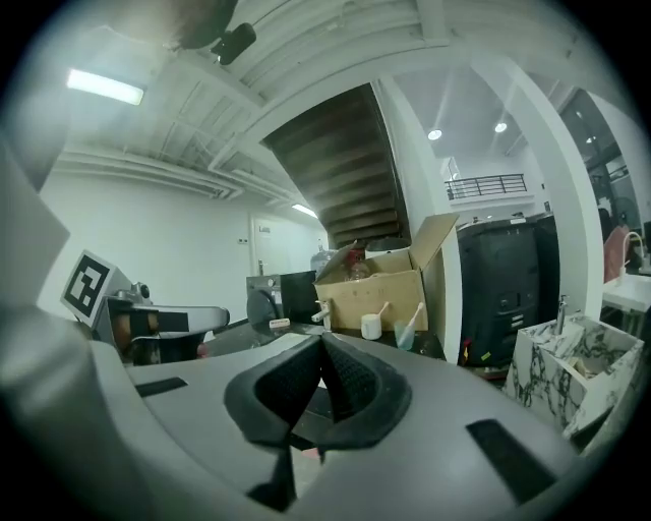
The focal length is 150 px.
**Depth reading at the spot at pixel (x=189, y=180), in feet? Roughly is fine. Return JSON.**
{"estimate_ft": 5}

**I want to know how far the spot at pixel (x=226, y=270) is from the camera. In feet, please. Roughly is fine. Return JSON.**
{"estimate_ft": 7}

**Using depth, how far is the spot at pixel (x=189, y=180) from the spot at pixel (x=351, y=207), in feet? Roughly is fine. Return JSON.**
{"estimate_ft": 8}

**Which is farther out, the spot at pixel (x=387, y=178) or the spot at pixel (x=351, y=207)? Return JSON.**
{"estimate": "spot at pixel (x=351, y=207)"}

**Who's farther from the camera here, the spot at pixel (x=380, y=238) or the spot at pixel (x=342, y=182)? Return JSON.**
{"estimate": "spot at pixel (x=380, y=238)"}

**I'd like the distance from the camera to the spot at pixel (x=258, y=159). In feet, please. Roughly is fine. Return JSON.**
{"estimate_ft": 6}

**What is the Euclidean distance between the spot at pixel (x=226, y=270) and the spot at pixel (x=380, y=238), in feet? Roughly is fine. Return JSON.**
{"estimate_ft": 9}

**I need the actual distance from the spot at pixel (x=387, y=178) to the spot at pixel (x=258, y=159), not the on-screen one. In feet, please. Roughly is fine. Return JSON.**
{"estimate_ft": 6}

